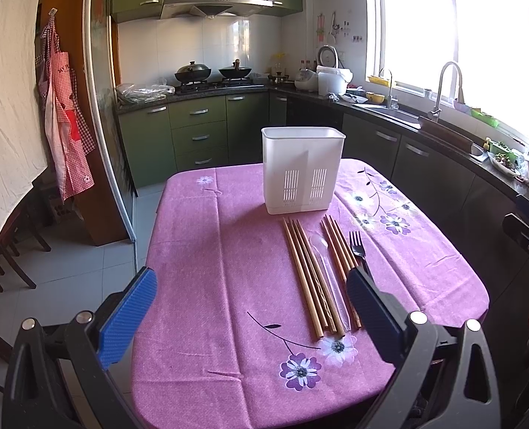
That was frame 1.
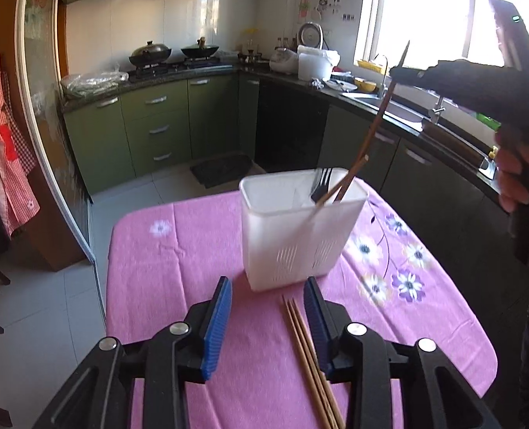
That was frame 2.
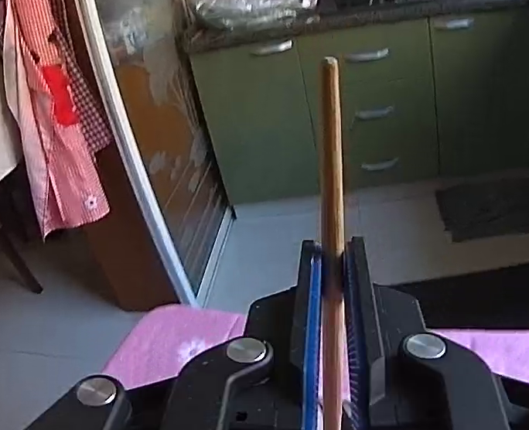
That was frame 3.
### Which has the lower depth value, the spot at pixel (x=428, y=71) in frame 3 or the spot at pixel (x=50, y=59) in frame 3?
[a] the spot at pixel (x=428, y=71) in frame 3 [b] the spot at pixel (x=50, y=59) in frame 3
b

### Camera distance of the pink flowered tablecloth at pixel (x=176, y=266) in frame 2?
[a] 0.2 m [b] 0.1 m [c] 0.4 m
c

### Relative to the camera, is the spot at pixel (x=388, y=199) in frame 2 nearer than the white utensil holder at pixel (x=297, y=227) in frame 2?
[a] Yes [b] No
b

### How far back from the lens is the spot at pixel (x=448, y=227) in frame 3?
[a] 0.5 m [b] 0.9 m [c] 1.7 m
c

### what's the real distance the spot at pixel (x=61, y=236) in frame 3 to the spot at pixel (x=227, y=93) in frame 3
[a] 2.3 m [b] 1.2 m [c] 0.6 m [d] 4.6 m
b

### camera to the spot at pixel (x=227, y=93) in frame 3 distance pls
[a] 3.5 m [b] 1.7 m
b

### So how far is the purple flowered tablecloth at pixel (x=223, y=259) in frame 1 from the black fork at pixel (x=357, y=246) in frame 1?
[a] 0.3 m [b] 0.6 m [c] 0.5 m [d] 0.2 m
d

